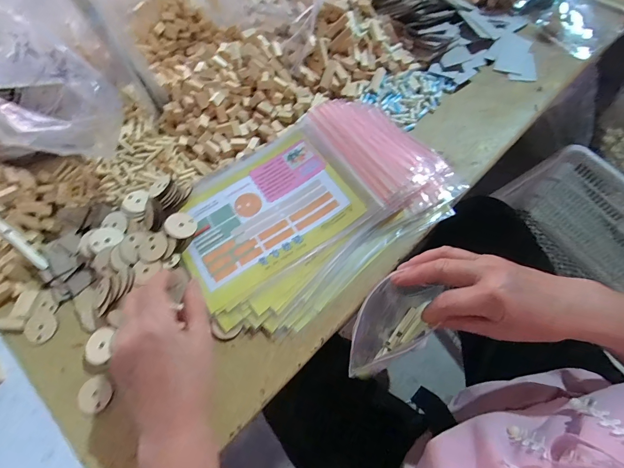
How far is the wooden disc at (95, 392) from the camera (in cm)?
33.9
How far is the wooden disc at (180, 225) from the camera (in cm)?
38.9
